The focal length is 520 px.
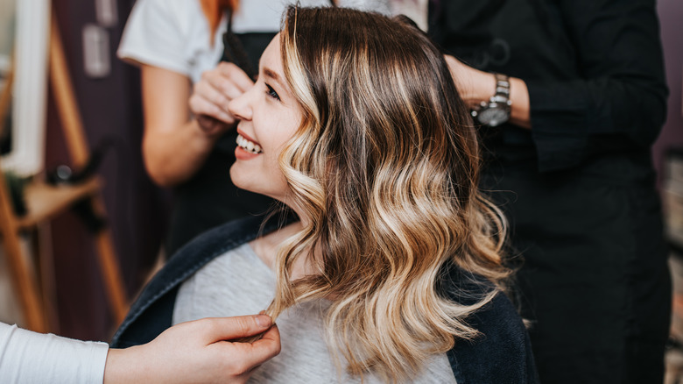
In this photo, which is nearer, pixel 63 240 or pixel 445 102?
pixel 445 102

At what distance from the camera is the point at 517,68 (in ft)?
3.09

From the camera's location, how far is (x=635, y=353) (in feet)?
3.01

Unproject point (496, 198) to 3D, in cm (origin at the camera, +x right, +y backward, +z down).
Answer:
(30, -99, 1)

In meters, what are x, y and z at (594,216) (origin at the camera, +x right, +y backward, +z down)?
(0.46, -0.95, 0.05)

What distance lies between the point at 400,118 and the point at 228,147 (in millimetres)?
443

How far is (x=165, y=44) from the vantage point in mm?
1064

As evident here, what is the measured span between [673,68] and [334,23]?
2.50m

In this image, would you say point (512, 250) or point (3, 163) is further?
point (3, 163)

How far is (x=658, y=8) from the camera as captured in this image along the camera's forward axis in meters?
2.50

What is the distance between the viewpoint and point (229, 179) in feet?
3.70

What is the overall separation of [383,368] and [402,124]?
1.18 feet

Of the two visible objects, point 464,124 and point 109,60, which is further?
point 109,60

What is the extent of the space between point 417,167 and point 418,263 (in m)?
0.15

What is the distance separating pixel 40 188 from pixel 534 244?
56.1 inches

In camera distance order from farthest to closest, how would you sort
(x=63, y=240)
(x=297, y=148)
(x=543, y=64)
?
1. (x=63, y=240)
2. (x=543, y=64)
3. (x=297, y=148)

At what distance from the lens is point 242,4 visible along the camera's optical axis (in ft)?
3.42

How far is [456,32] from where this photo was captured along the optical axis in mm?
954

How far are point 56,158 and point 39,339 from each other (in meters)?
1.53

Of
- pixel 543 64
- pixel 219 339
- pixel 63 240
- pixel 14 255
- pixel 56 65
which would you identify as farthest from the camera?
pixel 63 240

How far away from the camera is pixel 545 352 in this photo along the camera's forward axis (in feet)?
3.23

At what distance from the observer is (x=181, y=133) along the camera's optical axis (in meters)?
1.01

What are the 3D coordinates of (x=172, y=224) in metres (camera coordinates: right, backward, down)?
(-0.40, -1.23, 0.08)
